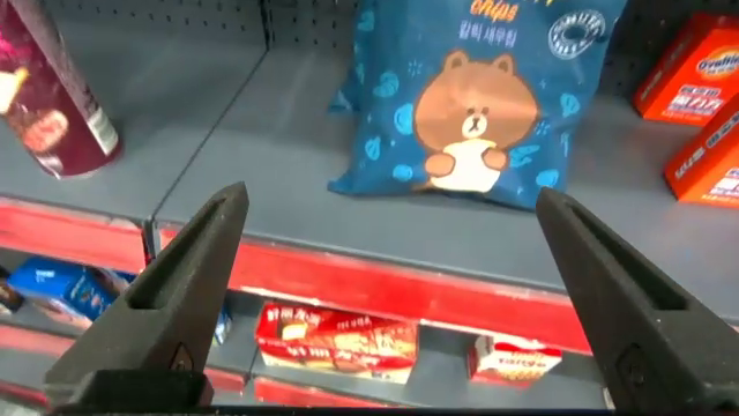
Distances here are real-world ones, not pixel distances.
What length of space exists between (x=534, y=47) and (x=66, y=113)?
347 mm

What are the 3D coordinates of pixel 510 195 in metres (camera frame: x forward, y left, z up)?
(0.297, -0.116, 0.008)

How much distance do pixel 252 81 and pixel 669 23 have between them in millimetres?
451

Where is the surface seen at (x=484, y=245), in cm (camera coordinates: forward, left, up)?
(30.1, -9.6, -3.2)

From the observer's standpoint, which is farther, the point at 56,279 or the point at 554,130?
the point at 56,279

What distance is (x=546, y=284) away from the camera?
0.281 metres

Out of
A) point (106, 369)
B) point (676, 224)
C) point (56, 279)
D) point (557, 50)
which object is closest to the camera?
point (106, 369)

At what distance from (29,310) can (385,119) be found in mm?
744

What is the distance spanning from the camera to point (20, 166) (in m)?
0.325

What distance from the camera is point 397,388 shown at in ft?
2.013

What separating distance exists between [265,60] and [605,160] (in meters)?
0.395

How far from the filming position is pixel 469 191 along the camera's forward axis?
295mm

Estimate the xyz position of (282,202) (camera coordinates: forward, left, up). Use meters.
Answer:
(0.318, 0.069, 0.003)

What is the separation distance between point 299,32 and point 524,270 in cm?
37.0

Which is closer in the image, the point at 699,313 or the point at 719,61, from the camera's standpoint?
the point at 699,313

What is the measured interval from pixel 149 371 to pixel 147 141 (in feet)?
1.161

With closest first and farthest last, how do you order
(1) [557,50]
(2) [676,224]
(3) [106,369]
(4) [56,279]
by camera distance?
(3) [106,369] < (1) [557,50] < (2) [676,224] < (4) [56,279]

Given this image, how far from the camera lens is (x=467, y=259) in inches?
11.47

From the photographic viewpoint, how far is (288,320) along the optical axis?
0.562 metres

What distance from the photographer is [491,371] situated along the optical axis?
0.585 metres

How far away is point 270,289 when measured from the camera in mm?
302

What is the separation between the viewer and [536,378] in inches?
23.15

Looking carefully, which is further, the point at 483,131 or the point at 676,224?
the point at 676,224
